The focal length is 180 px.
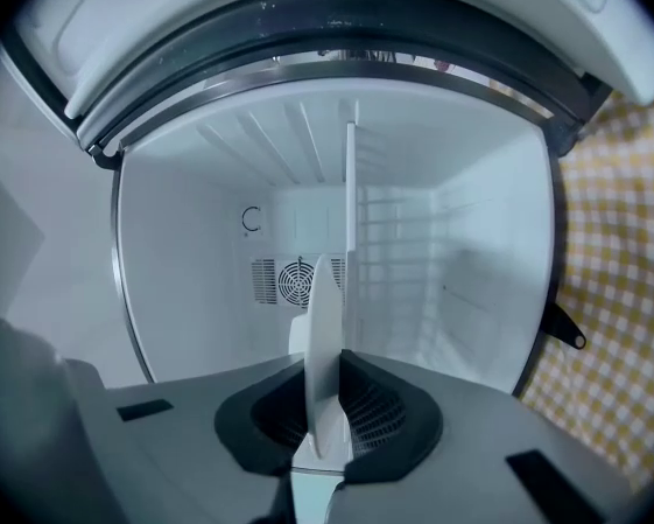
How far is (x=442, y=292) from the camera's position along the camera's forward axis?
0.268 meters

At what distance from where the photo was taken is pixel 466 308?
20.1cm

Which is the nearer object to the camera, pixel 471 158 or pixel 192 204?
pixel 471 158

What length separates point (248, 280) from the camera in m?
0.332

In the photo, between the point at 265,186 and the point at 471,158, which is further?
the point at 265,186

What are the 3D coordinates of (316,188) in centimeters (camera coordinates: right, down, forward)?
(-1.9, -12.8, 29.5)

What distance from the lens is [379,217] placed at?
29.4cm

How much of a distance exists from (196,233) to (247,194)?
0.399 feet

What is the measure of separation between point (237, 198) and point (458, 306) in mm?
415

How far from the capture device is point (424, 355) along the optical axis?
0.300 meters

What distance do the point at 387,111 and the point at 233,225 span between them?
0.305 metres

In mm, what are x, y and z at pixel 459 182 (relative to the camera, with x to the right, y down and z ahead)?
(188, -114, 204)

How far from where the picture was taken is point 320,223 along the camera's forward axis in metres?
0.304

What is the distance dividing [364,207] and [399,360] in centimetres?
31.0

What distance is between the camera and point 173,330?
7.15 inches

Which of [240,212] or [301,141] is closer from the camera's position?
[301,141]

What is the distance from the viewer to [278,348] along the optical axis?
0.345 meters

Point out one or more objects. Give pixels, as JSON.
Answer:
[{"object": "plate", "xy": [322, 318]}]
